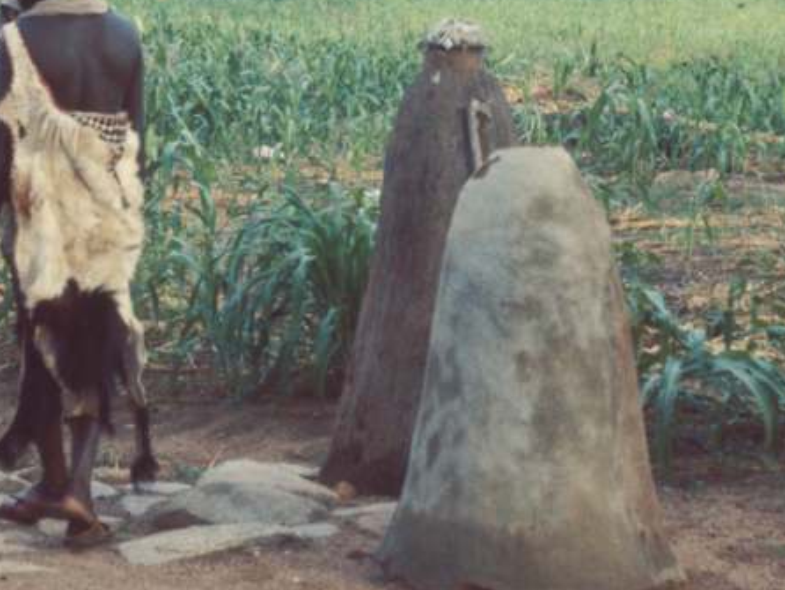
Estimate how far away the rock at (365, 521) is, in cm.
592.2
